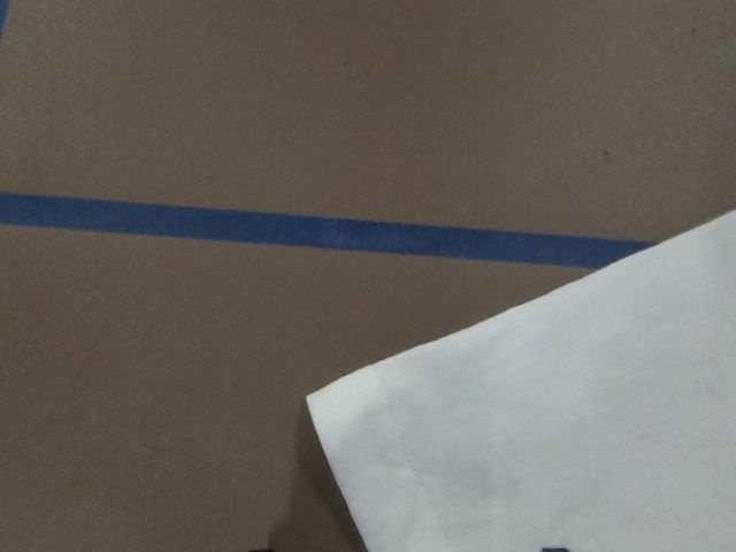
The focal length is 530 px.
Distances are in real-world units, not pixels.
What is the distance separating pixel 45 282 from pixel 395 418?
11.0 centimetres

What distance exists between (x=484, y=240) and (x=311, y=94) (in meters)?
0.073

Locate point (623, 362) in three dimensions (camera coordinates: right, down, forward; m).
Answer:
(0.076, 0.025, 0.159)

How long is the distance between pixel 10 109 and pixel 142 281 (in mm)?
71

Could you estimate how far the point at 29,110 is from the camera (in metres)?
0.168

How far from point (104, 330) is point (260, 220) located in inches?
2.19

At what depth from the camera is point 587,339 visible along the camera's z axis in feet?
0.525

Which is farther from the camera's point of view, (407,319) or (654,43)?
(654,43)

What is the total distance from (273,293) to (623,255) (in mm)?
109

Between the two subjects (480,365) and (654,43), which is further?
(654,43)

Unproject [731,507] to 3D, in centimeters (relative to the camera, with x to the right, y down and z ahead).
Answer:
(10.4, 6.5, 15.2)

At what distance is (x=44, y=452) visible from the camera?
0.488 ft

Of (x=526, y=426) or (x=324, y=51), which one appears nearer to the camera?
(x=526, y=426)

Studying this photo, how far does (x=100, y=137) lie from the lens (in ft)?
0.547

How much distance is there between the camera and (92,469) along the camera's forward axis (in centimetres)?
14.8

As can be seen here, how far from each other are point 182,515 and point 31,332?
6.8 cm

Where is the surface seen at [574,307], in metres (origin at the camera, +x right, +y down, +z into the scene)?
(0.062, 0.009, 0.161)

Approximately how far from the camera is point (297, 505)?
0.149m

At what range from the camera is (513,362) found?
15.8 cm

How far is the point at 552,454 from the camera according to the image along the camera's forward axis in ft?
0.502

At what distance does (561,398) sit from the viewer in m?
0.156
